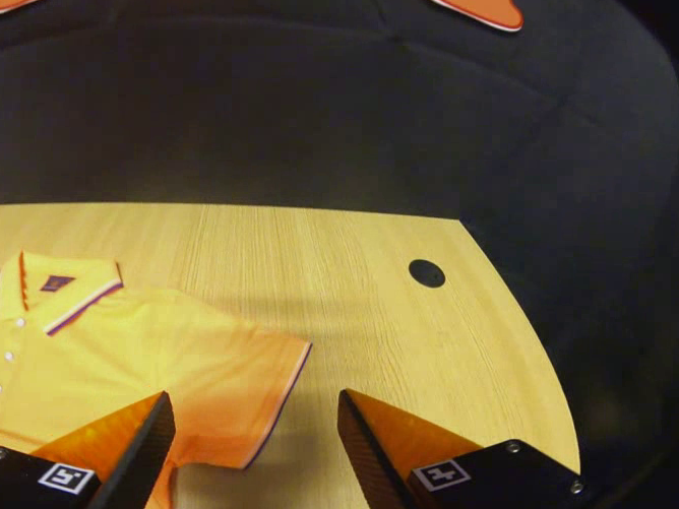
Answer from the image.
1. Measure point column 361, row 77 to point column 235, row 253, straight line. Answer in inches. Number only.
11.4
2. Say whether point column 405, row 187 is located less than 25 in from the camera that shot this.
yes
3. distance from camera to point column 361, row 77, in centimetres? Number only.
33.7
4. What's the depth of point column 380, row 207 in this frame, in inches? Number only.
20.6
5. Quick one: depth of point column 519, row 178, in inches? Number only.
19.7
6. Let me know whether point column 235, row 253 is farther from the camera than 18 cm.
yes
